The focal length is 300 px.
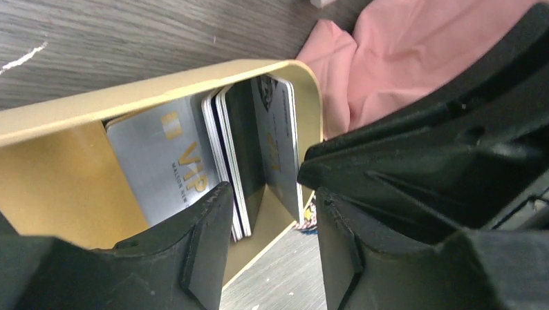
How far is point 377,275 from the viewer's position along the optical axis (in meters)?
0.055

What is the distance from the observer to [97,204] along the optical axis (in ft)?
0.364

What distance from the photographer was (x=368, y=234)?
82 mm

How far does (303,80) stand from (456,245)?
0.471 ft

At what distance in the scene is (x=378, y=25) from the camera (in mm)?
262

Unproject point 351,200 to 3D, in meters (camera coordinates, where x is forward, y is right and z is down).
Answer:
(0.145, 0.038, 0.022)

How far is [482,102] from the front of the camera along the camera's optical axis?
120 millimetres

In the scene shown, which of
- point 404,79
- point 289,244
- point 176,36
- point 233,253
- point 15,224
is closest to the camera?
point 15,224

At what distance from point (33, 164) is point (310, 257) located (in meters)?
0.288

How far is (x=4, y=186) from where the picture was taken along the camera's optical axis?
0.089 meters

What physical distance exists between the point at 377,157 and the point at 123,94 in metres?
0.103

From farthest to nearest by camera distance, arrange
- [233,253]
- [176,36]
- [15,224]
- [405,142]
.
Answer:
[233,253], [176,36], [405,142], [15,224]

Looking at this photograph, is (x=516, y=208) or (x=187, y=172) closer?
(x=516, y=208)

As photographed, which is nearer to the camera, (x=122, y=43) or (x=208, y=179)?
(x=122, y=43)

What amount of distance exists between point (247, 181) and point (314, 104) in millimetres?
62

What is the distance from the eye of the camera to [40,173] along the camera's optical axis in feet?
0.312

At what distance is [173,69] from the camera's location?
5.87 inches

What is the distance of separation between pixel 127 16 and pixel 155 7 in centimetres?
1.5

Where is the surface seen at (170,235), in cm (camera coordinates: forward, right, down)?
(8.1, -2.8, 2.2)

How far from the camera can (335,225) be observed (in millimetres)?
93

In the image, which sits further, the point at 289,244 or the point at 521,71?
the point at 289,244

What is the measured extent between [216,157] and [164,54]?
5.5 centimetres

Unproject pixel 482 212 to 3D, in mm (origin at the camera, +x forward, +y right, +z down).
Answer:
(118, 84, 23)
